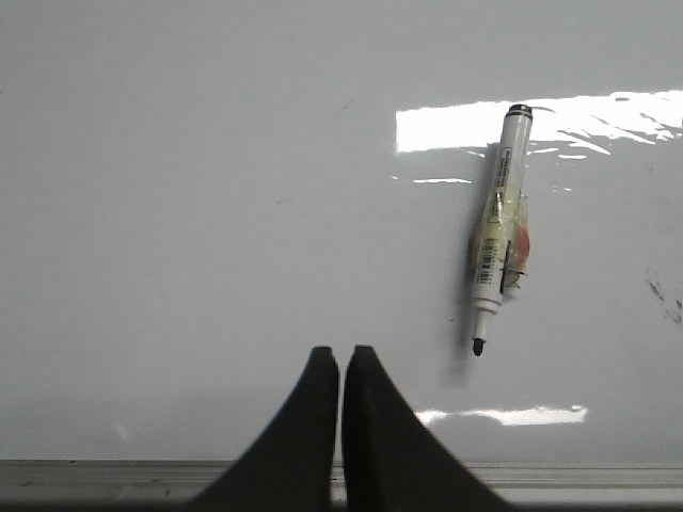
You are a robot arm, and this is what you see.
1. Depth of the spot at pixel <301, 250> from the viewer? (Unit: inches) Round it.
11
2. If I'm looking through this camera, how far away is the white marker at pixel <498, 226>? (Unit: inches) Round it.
10
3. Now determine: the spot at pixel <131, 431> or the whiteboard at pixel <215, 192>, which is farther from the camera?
whiteboard at pixel <215, 192>
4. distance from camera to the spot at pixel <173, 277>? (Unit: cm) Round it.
28
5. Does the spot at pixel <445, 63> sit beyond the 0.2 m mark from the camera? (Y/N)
Y
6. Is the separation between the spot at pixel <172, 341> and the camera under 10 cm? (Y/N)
N
